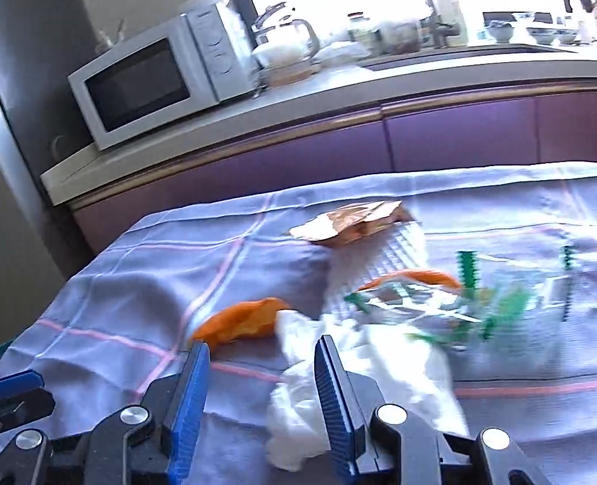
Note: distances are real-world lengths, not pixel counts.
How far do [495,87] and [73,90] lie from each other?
1.012 meters

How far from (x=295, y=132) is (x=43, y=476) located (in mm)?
641

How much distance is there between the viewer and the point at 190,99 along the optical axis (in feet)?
2.567

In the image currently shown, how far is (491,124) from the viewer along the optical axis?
0.602 metres

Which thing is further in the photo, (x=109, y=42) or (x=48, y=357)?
(x=109, y=42)

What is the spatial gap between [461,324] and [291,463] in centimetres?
11.1

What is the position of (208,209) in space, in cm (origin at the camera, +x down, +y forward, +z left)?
(-4.3, 45.6, 11.7)

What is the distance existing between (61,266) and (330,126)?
0.687 metres

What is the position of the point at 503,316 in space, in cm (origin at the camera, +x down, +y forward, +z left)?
(3.7, 16.5, -11.0)

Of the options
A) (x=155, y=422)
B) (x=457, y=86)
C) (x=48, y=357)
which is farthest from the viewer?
(x=457, y=86)

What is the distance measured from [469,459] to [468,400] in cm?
11.2

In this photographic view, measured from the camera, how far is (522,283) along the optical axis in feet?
0.534

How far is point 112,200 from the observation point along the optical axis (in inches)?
28.06

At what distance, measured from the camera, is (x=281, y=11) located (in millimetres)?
972

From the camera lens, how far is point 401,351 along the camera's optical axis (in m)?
0.159

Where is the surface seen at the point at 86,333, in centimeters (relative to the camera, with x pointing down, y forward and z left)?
(8.7, 29.6, 20.5)

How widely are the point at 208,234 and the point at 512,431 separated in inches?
14.07

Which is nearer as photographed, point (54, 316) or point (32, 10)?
point (54, 316)

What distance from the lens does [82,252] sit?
80.2cm

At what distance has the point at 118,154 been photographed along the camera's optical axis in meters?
0.735

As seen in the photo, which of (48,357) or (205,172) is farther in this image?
(205,172)

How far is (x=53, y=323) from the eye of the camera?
1.061ft

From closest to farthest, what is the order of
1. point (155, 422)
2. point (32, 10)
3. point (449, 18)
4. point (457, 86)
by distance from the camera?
point (155, 422) → point (457, 86) → point (32, 10) → point (449, 18)
